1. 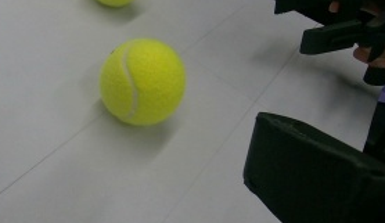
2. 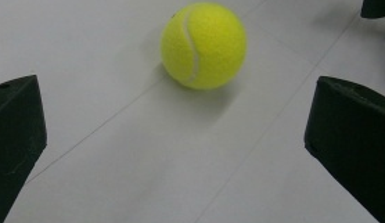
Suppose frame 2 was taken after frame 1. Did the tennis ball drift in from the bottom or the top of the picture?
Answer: the bottom
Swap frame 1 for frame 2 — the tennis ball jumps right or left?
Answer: right
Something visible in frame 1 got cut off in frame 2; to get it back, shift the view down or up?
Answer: up
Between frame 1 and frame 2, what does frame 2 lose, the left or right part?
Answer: right
